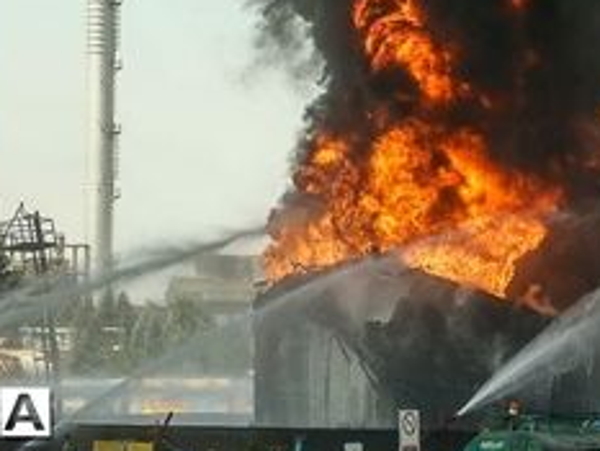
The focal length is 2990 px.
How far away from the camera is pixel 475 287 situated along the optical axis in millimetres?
72834

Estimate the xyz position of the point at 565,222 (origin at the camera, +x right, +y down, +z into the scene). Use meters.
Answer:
(6.66, -0.06, 74.97)

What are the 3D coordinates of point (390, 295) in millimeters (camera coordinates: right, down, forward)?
(2237, 1727, 74328)

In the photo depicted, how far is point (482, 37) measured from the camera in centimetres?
7650

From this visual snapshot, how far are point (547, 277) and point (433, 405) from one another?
5.30 m

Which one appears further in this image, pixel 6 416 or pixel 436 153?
pixel 436 153

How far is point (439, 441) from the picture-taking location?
186 ft

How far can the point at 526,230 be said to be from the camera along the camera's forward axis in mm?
75156

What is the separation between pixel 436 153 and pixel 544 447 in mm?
42978

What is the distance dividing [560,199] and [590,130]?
226cm

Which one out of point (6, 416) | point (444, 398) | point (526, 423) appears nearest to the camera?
point (526, 423)

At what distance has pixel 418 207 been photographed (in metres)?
76.5

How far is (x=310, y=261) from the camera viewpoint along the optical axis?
79106 millimetres

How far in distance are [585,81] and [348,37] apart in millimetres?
6303

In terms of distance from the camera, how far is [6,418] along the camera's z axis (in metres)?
42.8

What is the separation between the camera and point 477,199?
250ft

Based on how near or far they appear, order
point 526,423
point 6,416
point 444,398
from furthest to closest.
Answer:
point 444,398 > point 6,416 > point 526,423

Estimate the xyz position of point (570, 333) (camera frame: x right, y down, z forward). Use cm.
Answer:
(647, 259, 7150)

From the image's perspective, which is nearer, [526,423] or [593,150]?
[526,423]

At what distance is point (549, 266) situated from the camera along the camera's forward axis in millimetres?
73968

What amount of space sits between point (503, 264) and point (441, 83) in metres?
5.40

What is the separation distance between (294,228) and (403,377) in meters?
9.43
